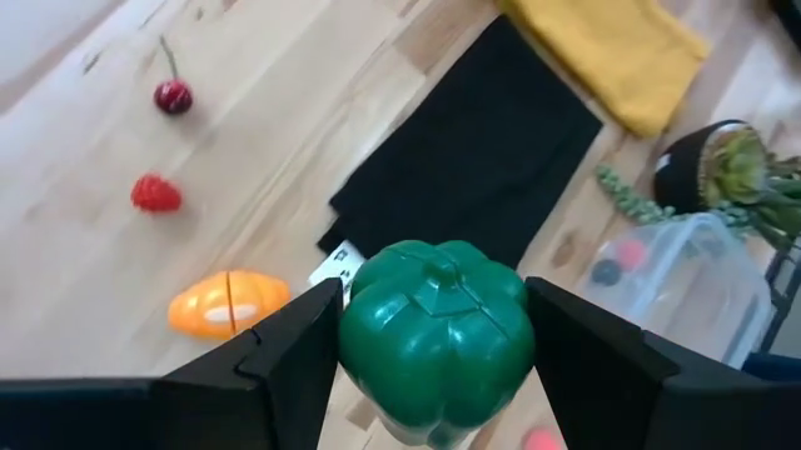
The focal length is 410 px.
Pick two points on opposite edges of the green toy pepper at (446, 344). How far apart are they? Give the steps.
Real size ≈ 4.5 cm
Edge pixels: (377, 254), (498, 411)
Size in pixels = √((498 − 377)² + (411 − 254)²) = 198 px
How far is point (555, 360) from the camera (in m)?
0.087
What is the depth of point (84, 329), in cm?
26.0
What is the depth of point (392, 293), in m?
0.089
